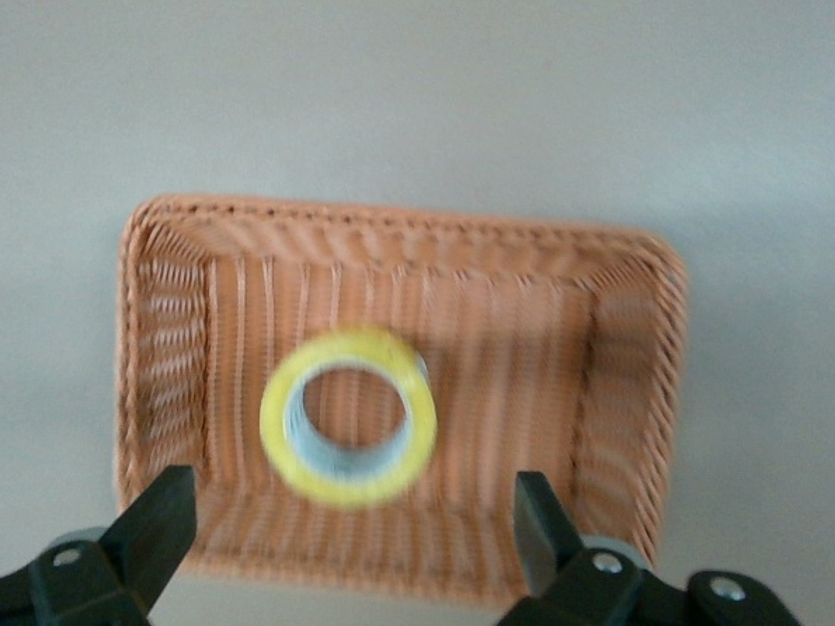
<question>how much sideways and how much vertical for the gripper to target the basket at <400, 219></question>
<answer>right: 1.6 cm and up: 9.3 cm</answer>
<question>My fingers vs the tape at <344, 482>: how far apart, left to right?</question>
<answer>left: 2.0 cm</answer>
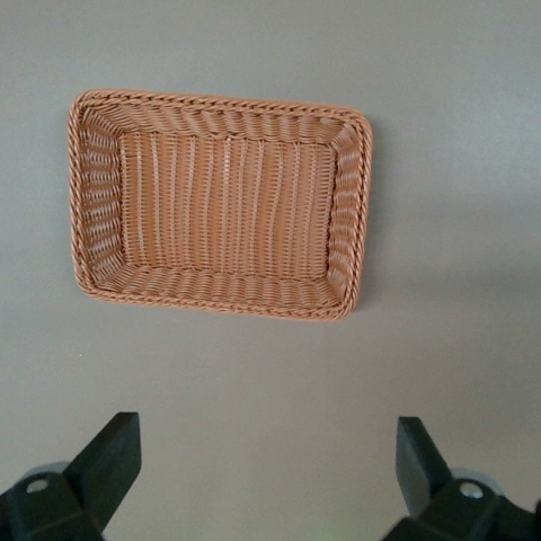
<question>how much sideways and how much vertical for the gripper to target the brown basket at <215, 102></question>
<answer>left: 8.0 cm and up: 22.6 cm</answer>
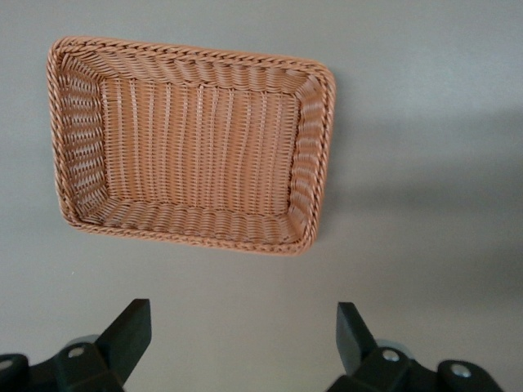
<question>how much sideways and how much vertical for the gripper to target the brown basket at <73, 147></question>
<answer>left: 24.3 cm and up: 10.9 cm</answer>
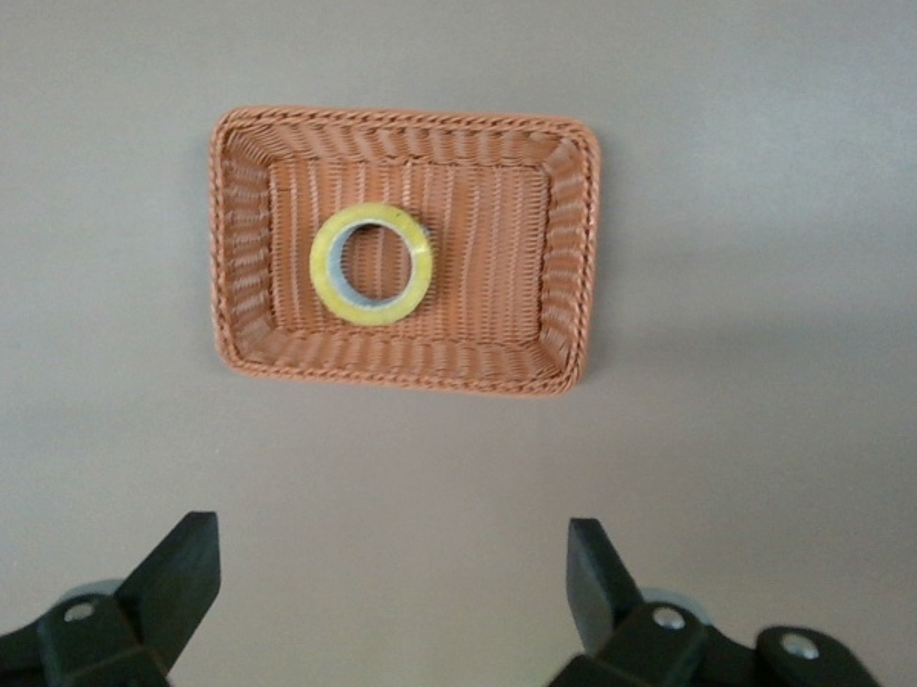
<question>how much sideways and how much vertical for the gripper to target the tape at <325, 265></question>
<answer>left: 8.9 cm and up: 8.4 cm</answer>
